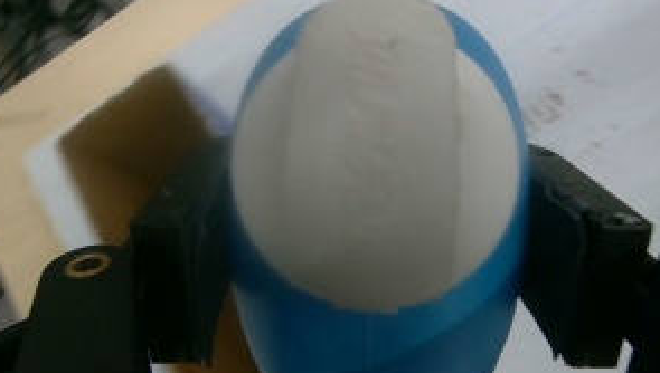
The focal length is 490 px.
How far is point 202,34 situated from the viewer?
502 mm

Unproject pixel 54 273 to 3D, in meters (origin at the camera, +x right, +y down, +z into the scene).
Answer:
(-0.039, 0.012, 0.069)

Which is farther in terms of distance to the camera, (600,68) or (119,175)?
(600,68)

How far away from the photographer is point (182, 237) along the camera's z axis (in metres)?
0.071

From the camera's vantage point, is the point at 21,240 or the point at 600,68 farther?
the point at 21,240

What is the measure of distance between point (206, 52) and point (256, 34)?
5.5 centimetres

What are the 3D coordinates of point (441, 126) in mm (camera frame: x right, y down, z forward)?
(16, -9, 68)

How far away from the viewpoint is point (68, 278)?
6.8 cm

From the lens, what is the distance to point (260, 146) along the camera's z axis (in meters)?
0.075

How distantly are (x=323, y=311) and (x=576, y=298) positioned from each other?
0.039 m

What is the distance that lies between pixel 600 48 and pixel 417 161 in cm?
46.4

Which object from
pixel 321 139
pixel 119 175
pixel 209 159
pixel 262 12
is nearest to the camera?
pixel 321 139

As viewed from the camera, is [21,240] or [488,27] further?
[21,240]

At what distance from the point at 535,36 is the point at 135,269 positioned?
0.469m

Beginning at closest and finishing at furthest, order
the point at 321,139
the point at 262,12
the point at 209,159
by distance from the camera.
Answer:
the point at 321,139, the point at 209,159, the point at 262,12

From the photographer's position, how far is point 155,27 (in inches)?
20.62

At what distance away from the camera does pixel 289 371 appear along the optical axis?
84 millimetres

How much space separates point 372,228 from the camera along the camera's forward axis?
0.231 ft

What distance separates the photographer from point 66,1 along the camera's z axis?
1293 mm

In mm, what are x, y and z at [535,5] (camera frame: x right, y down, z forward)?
(197, -174, 459)

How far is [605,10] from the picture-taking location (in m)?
0.450

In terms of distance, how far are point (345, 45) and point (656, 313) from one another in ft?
0.188

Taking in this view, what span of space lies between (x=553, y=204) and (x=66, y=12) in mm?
1507
